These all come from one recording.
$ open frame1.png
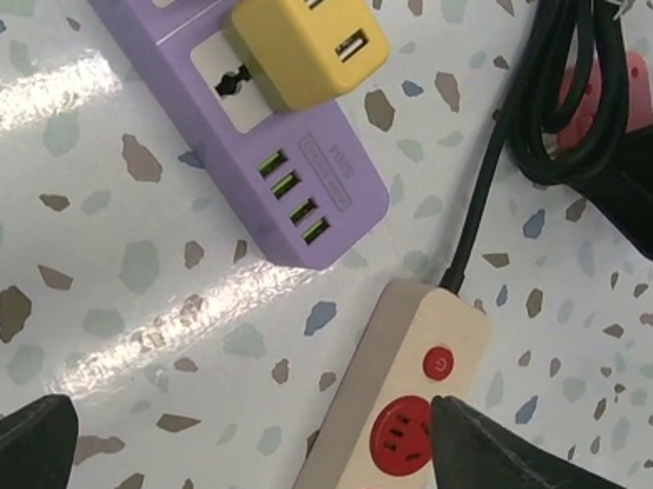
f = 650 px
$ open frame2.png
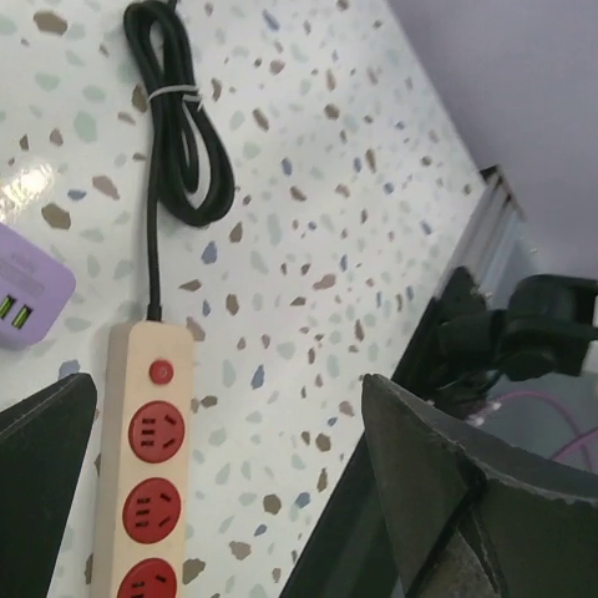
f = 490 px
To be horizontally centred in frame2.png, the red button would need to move right.
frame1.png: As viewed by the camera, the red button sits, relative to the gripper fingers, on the right.
